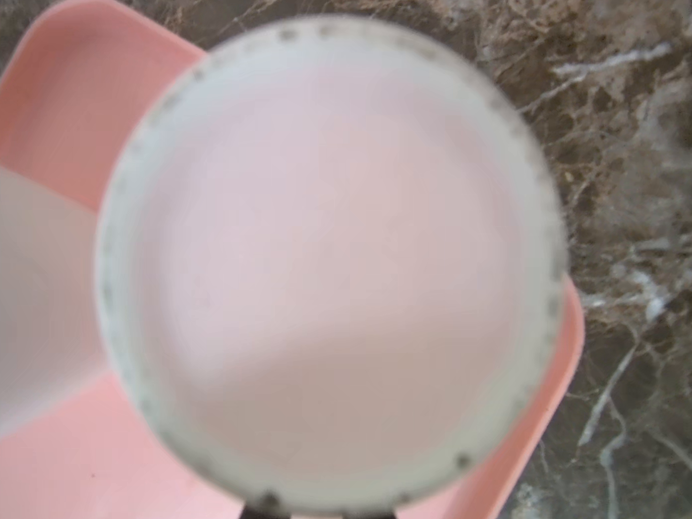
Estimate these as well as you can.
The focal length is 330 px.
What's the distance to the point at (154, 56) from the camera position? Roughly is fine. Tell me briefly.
Somewhere near 15 centimeters.

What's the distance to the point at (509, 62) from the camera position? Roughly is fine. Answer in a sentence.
The depth is 15 centimeters.

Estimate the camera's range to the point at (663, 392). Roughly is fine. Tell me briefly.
About 14 centimeters.

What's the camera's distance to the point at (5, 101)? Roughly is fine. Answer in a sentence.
Its depth is about 14 centimeters.

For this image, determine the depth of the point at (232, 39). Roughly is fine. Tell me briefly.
About 16 centimeters from the camera.

